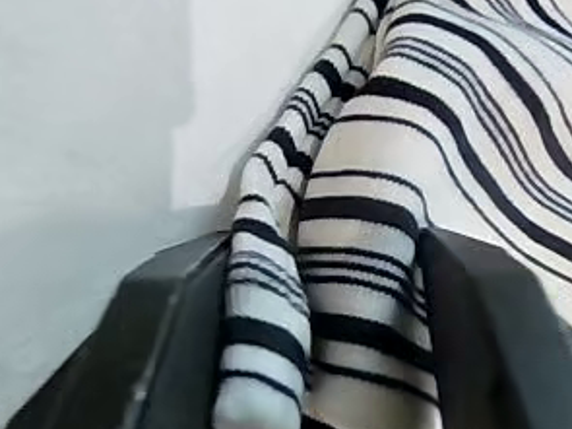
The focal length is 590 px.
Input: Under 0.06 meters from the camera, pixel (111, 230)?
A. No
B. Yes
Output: A.
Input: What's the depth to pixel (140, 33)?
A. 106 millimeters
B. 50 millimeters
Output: A.
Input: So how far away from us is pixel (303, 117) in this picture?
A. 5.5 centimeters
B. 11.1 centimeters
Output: B.
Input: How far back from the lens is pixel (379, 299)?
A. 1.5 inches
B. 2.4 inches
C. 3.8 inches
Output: C.
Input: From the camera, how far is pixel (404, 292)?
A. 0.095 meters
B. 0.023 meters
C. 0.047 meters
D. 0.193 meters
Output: A.
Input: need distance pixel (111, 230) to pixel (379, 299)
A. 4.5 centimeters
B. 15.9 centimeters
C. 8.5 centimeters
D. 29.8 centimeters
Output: A.
